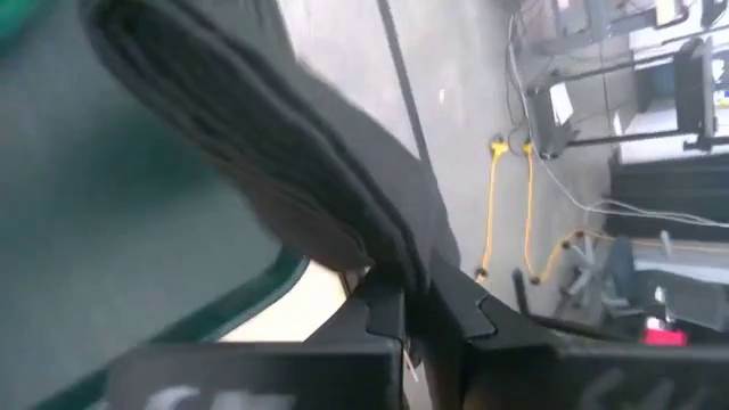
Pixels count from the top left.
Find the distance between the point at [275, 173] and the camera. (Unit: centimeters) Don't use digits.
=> nine centimetres
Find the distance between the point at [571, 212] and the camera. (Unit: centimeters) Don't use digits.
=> three hundred fifty-four centimetres
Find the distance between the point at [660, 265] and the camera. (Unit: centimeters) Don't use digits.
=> three hundred forty centimetres
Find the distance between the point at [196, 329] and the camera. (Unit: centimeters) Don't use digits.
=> twenty-six centimetres
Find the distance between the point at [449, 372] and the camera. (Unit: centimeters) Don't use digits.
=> six centimetres
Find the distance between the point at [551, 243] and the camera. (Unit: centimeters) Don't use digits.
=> three hundred seventeen centimetres
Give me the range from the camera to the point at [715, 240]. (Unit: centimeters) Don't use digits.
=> three hundred thirty-seven centimetres
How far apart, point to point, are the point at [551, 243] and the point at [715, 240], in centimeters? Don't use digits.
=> one hundred sixty-five centimetres
